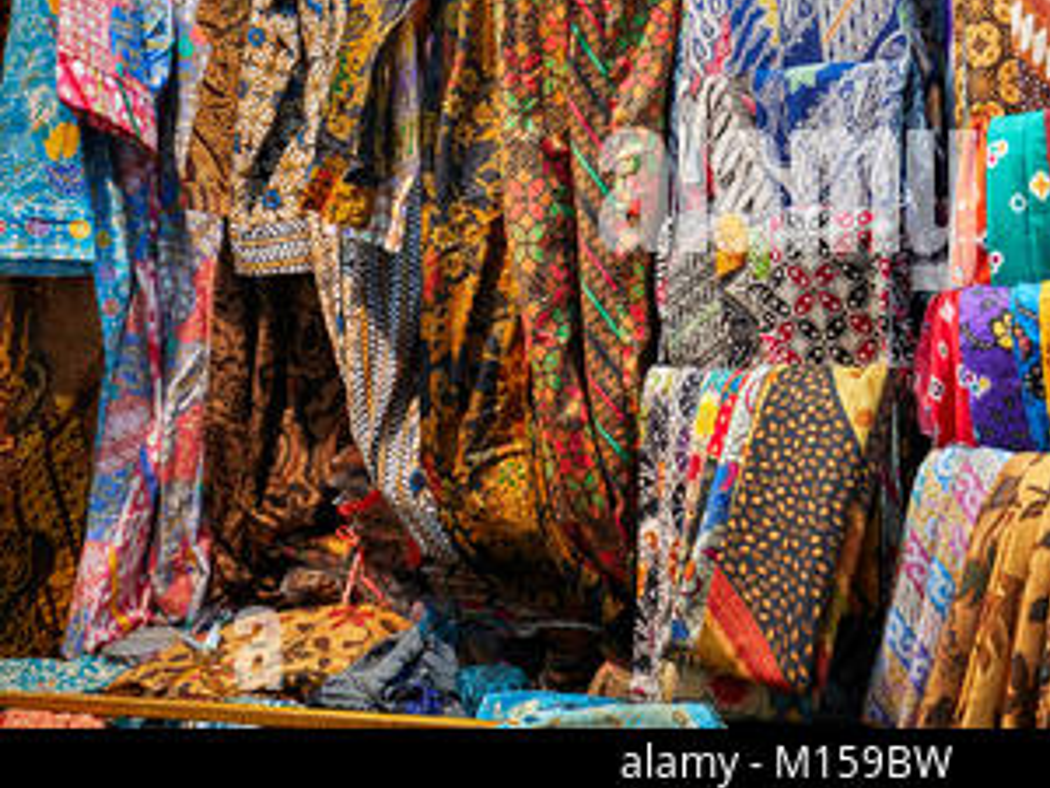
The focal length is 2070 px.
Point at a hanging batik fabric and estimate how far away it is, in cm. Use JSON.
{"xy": [929, 576], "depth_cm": 257.9}
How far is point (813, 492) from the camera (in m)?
2.677
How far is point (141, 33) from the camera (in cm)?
356.9
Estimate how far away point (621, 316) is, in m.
3.023
